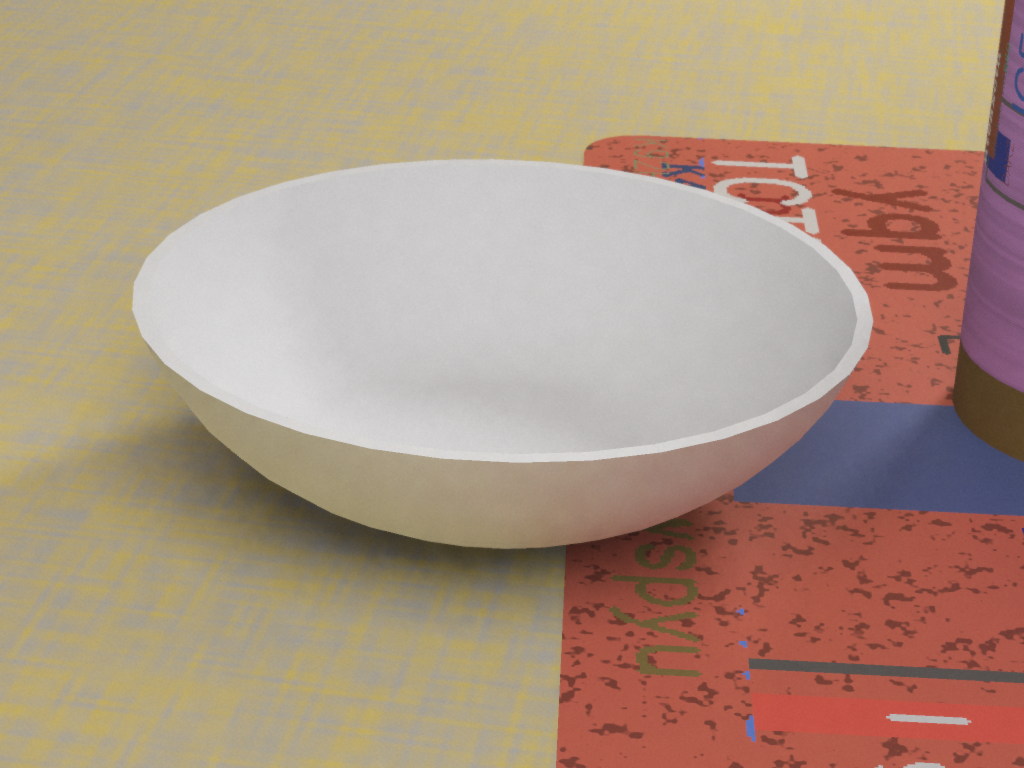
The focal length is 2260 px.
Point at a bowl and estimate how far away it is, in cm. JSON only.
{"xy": [501, 344], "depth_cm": 48.6}
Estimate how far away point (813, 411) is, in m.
0.40
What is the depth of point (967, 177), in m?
0.61
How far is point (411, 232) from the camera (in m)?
0.49
